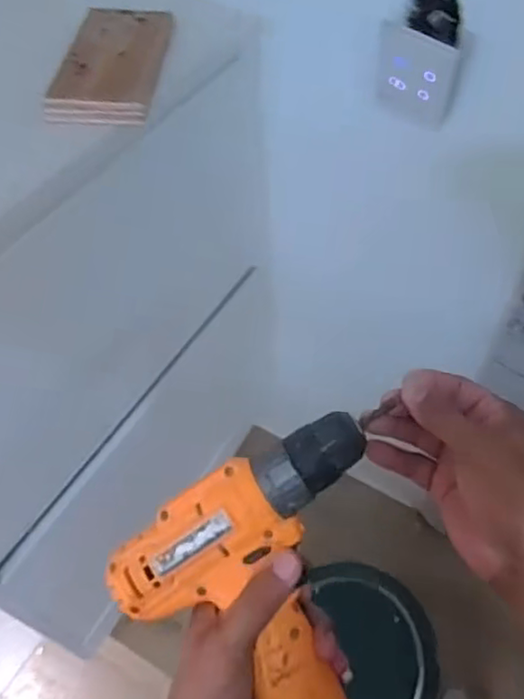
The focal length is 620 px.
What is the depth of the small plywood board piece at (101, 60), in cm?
65.6
